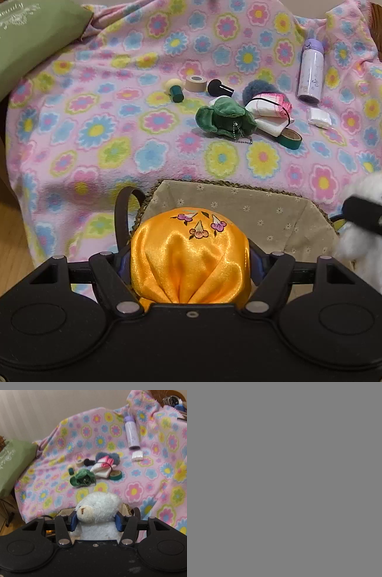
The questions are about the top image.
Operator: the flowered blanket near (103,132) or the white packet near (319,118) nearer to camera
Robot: the flowered blanket
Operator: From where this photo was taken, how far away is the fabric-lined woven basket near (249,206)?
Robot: 0.298 m
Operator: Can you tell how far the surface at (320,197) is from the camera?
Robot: 0.296 m
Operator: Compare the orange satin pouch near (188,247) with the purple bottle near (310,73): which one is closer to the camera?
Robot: the orange satin pouch
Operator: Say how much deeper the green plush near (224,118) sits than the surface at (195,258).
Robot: 0.205 m
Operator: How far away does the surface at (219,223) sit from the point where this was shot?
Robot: 0.122 m
